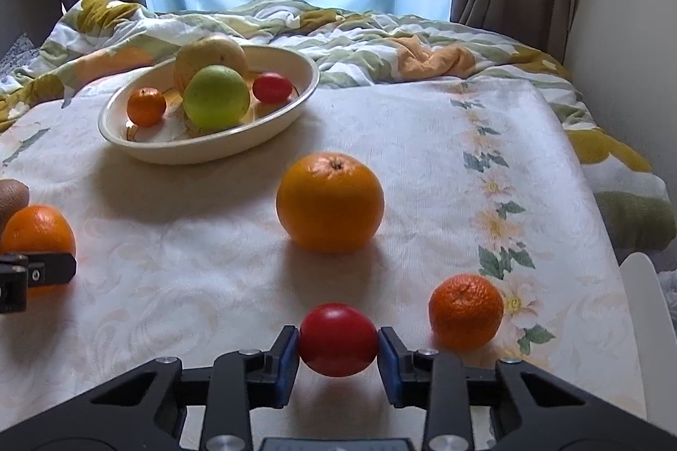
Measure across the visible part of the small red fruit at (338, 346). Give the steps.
Actual size ≈ 2.7 cm
Edge pixels: (338, 303), (338, 376)
Apparent size = 376 - 303 = 73 px
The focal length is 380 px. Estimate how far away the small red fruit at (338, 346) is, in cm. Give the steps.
Distance = focal length × actual size / apparent size = 380 × 2.7 / 73 = 14.1 cm
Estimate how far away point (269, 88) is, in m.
0.31
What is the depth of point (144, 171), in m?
0.27
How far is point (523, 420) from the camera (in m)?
0.06
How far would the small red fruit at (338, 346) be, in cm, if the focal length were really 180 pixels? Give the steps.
Distance = focal length × actual size / apparent size = 180 × 2.7 / 73 = 6.7 cm
